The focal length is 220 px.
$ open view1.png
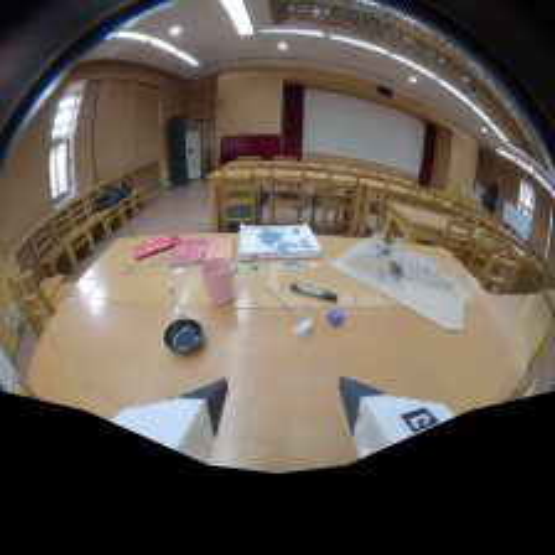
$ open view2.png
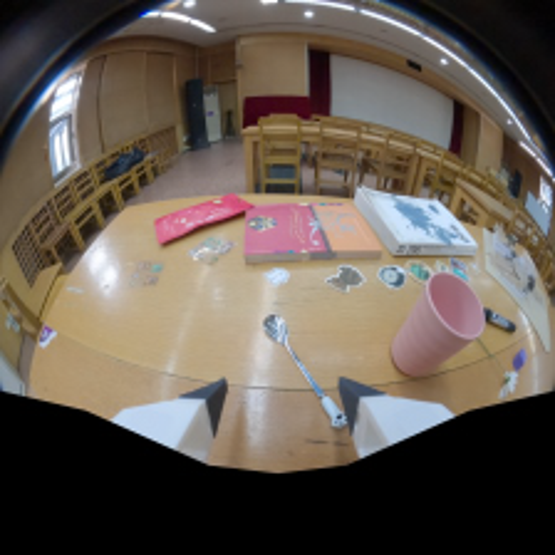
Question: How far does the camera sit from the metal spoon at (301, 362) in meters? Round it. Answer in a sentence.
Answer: The camera is separated from the metal spoon at (301, 362) by 0.2 meters.

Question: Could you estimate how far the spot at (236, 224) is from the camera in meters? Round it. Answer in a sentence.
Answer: The depth at the spot at (236, 224) is 0.4 meters.

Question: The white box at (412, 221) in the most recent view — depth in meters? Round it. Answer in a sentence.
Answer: The white box at (412, 221) in the most recent view appears at a camera distance of 0.4 meters.

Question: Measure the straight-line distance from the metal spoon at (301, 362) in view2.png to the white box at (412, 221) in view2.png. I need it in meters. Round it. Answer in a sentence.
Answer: A string stretched from the metal spoon at (301, 362) in view2.png to the white box at (412, 221) in view2.png would measure 0.4 meters.

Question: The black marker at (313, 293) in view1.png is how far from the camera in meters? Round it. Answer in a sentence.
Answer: The distance between the camera and the black marker at (313, 293) in view1.png comes out to 0.6 meters.

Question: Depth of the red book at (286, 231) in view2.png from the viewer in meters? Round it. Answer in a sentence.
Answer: The red book at (286, 231) in view2.png has a depth from the camera of 0.4 meters.

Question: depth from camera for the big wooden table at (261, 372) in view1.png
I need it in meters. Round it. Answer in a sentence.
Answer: The depth of the big wooden table at (261, 372) in view1.png is 0.4 meters.

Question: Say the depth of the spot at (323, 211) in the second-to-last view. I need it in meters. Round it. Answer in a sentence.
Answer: The photo places the spot at (323, 211) in the second-to-last view at a depth of 2.4 meters.

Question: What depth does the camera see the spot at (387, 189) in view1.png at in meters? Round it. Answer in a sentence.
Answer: The photo places the spot at (387, 189) in view1.png at a depth of 2.2 meters.

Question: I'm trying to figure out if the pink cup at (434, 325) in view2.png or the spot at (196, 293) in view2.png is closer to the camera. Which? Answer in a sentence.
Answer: Of the two, the pink cup at (434, 325) in view2.png and the spot at (196, 293) in view2.png, the one nearest the camera is the pink cup at (434, 325) in view2.png.

